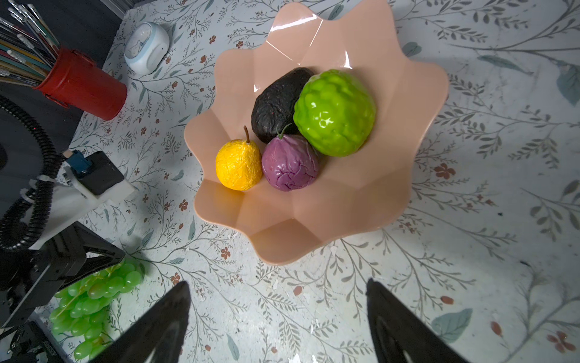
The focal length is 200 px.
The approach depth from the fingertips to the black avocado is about 16.0cm.
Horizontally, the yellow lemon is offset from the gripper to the left.
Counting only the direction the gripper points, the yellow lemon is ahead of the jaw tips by 12.5cm.
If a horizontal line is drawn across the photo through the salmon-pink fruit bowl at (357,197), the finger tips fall below it.
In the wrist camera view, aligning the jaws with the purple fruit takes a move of 1.1cm right and 1.6cm up.
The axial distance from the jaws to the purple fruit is 12.0cm.
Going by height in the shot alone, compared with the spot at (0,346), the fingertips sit higher.
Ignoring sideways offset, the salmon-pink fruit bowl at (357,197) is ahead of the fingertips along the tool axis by 9.2cm.
